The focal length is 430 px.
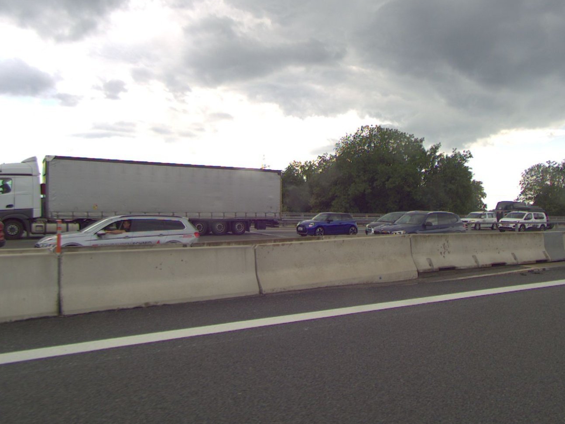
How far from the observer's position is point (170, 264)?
6636 millimetres

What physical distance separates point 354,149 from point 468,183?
20.0 m

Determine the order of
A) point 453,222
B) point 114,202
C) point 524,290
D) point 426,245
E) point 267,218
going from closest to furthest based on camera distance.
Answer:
1. point 524,290
2. point 426,245
3. point 453,222
4. point 114,202
5. point 267,218

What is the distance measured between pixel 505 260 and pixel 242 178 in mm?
17331

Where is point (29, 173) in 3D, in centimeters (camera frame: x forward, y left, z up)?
(2018, 1226, 180)

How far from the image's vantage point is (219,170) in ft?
83.7

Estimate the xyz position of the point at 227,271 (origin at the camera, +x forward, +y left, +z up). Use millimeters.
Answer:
(7167, 933, -958)

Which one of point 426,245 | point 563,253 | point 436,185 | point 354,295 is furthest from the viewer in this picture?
point 436,185

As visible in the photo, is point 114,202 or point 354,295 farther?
point 114,202

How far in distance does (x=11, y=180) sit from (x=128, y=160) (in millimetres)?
5540

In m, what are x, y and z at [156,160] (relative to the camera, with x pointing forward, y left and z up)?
(23.49, 7.02, 2.75)

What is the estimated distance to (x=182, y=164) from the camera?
79.5 feet

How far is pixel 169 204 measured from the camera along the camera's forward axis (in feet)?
78.4

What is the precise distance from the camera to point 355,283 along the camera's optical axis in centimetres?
831

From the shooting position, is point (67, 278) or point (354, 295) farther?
point (354, 295)

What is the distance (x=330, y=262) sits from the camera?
8.46m

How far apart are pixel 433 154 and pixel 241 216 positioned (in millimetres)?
63209

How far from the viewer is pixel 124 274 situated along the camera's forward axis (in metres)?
6.20

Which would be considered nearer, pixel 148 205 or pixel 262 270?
pixel 262 270

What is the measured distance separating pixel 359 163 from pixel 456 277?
71.6 metres

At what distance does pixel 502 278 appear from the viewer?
9.04 m

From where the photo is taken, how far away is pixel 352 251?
28.9 feet

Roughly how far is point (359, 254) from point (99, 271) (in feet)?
16.6
